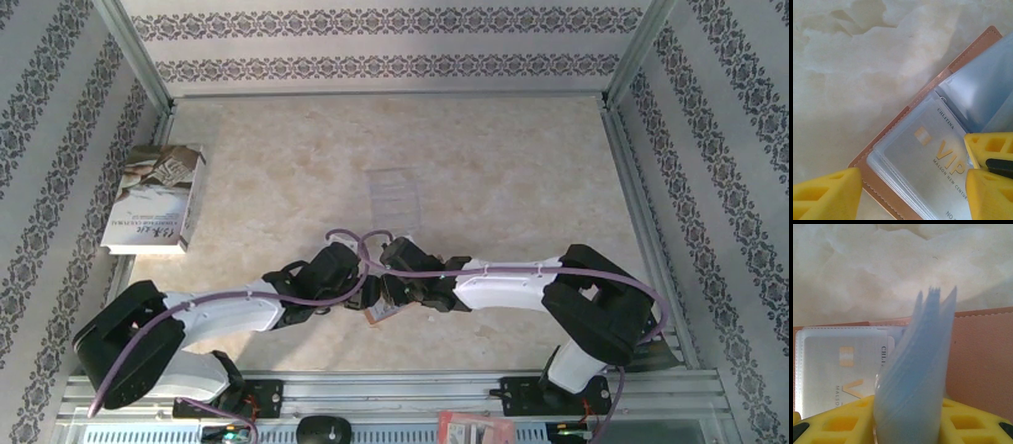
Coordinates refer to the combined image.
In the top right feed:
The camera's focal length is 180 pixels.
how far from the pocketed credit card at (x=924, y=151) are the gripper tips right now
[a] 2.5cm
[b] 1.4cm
a
